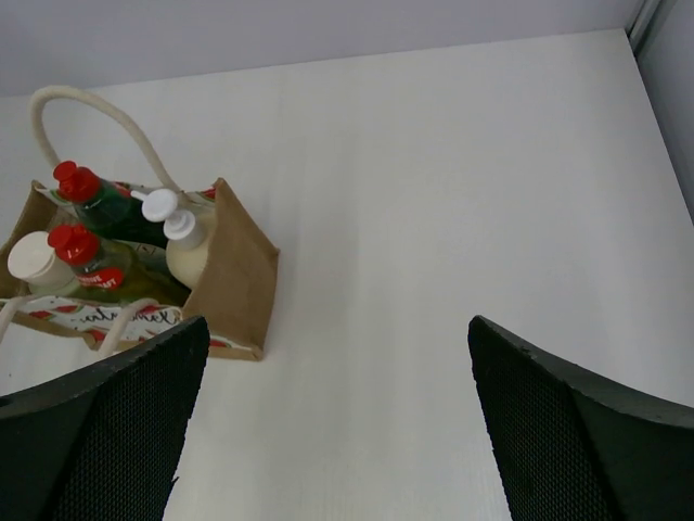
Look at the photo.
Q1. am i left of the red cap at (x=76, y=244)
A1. no

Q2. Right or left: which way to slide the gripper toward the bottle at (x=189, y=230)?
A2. left

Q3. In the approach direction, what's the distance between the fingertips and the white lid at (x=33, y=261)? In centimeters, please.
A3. 16.9

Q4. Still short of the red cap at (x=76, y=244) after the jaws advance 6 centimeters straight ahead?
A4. yes

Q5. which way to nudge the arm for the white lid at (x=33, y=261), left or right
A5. left

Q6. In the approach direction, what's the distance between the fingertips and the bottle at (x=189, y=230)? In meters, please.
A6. 0.180

